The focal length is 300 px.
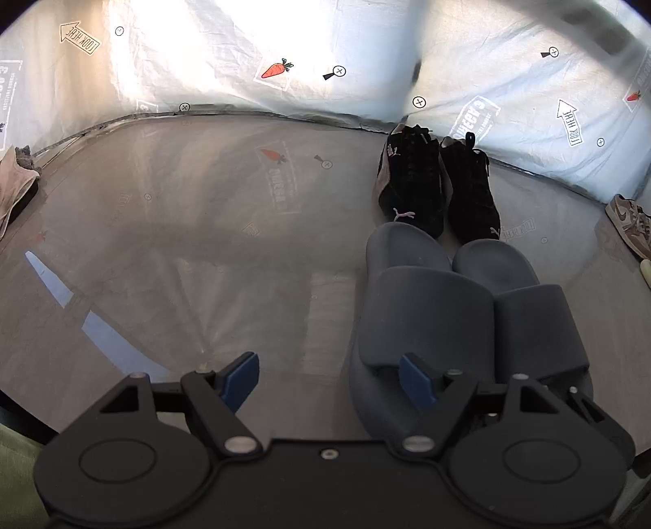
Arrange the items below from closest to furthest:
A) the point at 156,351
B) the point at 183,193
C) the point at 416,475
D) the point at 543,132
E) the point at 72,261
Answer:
the point at 416,475
the point at 156,351
the point at 72,261
the point at 183,193
the point at 543,132

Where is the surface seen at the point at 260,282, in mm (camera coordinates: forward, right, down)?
(319, -77, 1)

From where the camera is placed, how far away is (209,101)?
611 mm

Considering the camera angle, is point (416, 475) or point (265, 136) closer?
point (416, 475)

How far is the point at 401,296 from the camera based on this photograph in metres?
0.224

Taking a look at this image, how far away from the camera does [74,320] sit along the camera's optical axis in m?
0.248

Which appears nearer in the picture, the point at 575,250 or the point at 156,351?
the point at 156,351

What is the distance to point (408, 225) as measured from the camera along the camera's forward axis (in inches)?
13.15

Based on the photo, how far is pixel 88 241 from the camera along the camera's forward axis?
32.8 centimetres

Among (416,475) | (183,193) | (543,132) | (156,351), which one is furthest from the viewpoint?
(543,132)

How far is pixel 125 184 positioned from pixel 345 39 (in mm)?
522

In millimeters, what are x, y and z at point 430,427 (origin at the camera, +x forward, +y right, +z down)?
(66, 24, 36)

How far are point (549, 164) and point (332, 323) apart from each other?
767 millimetres

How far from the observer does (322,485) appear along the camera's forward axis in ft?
0.158

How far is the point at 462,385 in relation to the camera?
87 millimetres

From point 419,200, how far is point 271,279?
218 mm

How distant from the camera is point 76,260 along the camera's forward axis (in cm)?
30.3

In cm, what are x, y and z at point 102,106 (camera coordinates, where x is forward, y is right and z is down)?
(55.4, -63.8, -48.8)

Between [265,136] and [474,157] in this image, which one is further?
[265,136]

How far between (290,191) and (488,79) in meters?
0.538

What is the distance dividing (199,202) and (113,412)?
15.24 inches

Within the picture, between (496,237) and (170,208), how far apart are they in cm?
46.8

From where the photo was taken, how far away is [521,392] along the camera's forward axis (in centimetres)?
8.0
